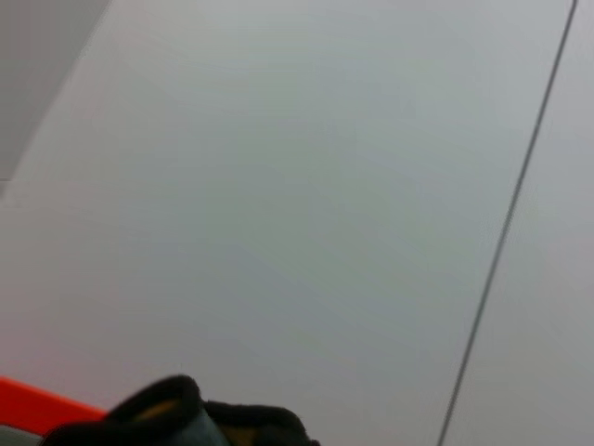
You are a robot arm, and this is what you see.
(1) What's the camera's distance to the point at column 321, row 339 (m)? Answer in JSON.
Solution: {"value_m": 0.490}
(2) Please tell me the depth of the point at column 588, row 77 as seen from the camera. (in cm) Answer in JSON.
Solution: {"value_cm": 57.1}
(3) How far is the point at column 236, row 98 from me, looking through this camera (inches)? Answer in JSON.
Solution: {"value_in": 19.7}
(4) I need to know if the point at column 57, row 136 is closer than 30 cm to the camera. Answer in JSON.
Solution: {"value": false}
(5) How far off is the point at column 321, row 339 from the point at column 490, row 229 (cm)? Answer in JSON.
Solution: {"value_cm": 19.0}
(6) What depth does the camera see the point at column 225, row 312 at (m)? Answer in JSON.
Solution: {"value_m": 0.478}
